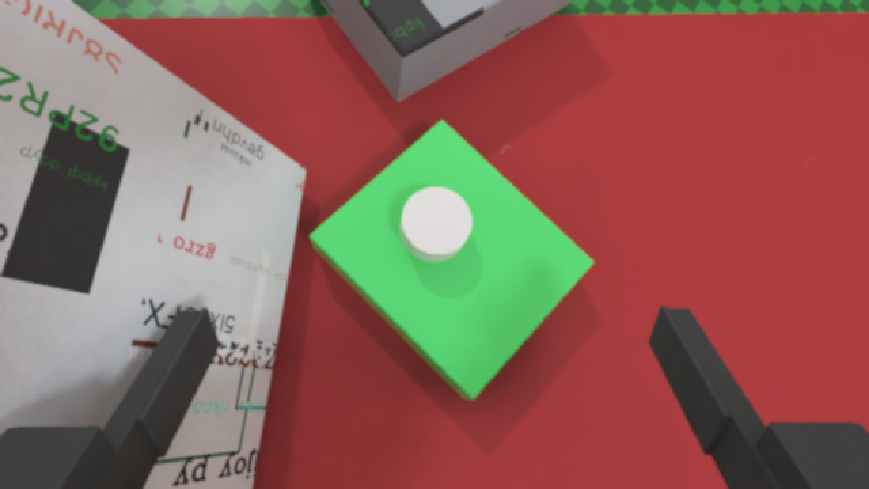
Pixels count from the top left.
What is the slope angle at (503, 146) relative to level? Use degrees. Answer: 0
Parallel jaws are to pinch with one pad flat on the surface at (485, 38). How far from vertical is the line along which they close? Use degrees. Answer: 90
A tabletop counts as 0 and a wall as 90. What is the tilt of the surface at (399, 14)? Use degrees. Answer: 0
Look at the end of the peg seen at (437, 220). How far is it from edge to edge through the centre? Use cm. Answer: 2
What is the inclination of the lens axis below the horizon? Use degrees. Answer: 73
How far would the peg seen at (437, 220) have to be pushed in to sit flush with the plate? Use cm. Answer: 1
